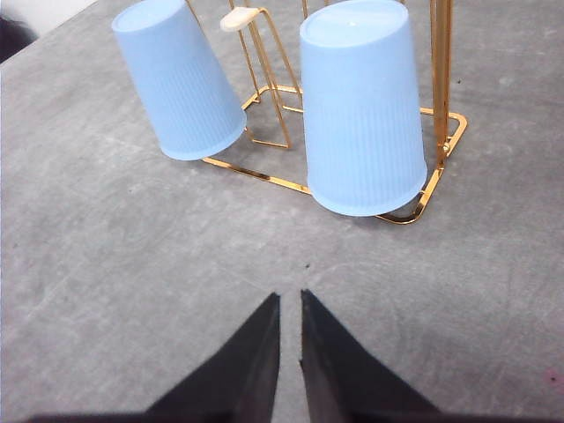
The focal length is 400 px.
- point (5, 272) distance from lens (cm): 37.1
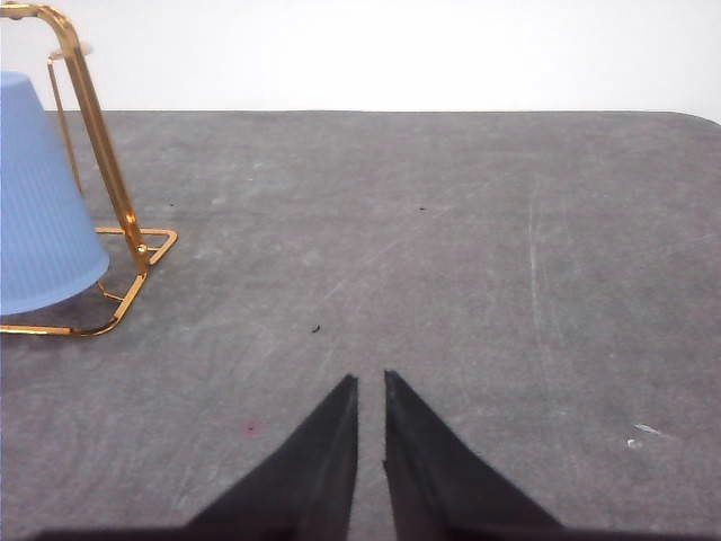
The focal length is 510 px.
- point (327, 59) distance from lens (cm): 65.2
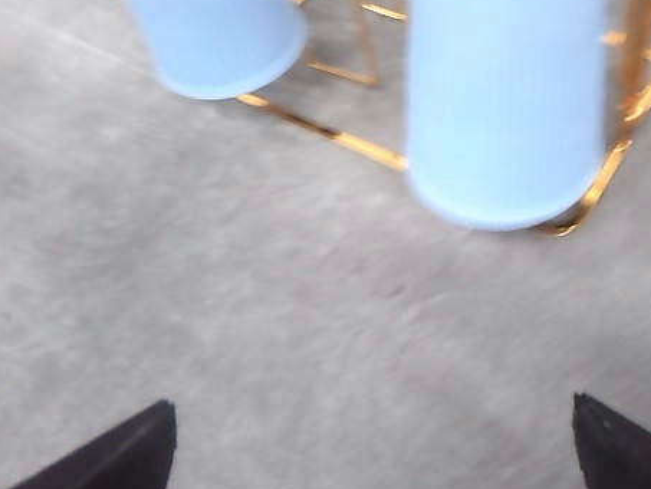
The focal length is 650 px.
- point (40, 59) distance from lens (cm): 46.2
